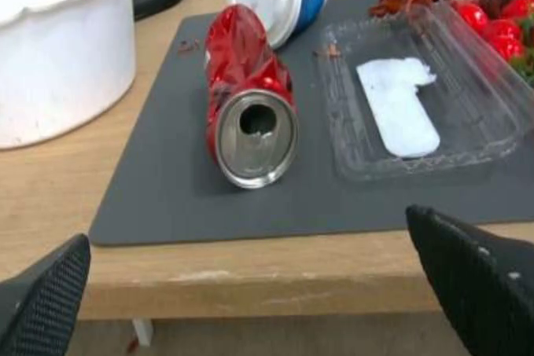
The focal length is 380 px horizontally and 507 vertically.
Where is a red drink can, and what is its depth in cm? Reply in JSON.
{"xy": [247, 102], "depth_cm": 23.4}
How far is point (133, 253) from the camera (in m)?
0.244
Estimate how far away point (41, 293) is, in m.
0.092
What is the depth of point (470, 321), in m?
0.088
